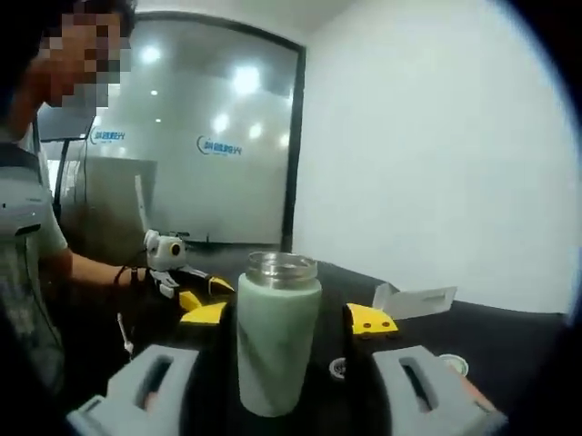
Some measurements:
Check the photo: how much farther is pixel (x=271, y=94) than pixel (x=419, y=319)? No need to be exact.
roughly 72 cm

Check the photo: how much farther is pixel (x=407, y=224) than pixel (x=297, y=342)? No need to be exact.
roughly 43 cm

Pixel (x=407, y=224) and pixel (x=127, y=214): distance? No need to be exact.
roughly 116 cm

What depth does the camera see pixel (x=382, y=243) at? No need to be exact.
roughly 62 cm

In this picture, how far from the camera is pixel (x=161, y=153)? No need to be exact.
roughly 75 cm

